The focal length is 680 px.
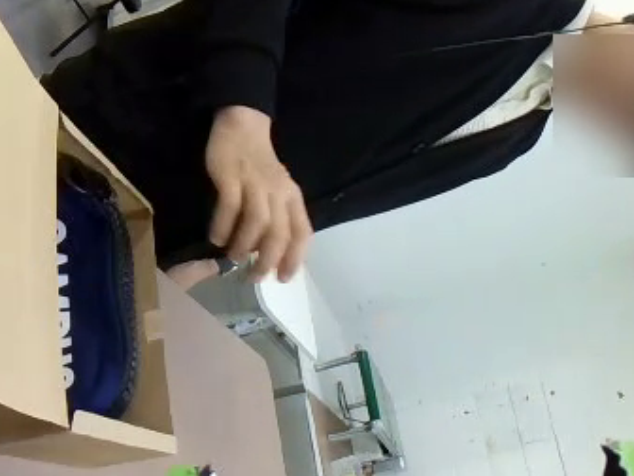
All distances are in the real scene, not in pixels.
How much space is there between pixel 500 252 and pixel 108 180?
322.5 centimetres

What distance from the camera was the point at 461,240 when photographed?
11.567 ft

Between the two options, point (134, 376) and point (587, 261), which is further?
point (587, 261)

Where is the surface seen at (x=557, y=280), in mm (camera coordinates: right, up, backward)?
(1331, -225, -3630)

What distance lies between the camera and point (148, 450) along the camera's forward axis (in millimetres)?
494

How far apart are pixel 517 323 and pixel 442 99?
9.962 feet

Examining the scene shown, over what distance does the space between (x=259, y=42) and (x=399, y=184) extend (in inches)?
10.95

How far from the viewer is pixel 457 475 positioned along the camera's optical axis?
3188mm

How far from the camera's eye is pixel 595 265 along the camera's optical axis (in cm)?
362.6

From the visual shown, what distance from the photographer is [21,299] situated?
1.217 feet

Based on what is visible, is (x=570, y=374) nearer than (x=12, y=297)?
No

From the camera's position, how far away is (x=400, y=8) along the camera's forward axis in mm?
683

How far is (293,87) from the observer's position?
717 mm

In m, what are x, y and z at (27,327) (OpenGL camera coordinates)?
(-0.170, -0.049, -0.374)

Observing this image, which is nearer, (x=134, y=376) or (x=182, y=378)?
(x=134, y=376)

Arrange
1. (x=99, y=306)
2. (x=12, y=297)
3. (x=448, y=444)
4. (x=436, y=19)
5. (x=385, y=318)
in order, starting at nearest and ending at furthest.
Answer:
(x=12, y=297)
(x=99, y=306)
(x=436, y=19)
(x=448, y=444)
(x=385, y=318)

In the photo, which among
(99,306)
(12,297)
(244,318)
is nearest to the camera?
(12,297)

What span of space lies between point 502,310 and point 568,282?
41.3 cm

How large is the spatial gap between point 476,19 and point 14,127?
48.3 centimetres

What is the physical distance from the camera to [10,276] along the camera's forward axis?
0.360 m

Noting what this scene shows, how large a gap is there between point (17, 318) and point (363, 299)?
11.741 ft

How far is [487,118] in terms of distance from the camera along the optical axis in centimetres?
76.7

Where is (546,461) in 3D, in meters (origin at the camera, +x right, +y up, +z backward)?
(1.116, -1.089, -3.094)
